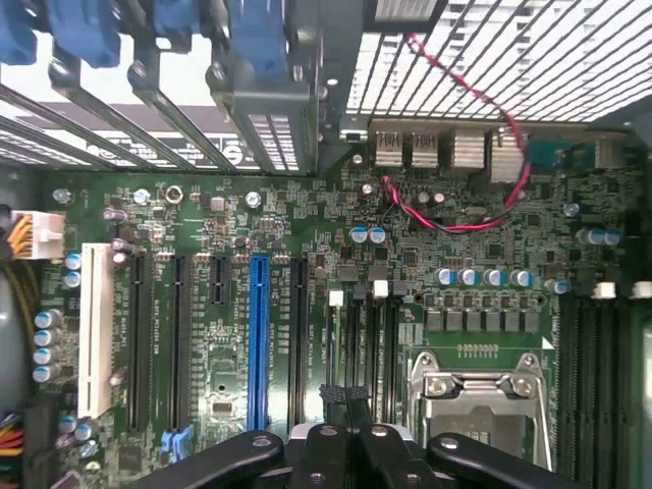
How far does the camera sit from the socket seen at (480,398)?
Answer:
Close to 20.7 cm.
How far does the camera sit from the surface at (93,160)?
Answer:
Close to 19.1 cm.
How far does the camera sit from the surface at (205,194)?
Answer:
Close to 21.2 cm.
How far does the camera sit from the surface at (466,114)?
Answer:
Close to 17.6 cm.
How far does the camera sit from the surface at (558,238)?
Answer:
Close to 21.7 cm.
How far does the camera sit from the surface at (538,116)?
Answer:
Close to 17.5 cm.
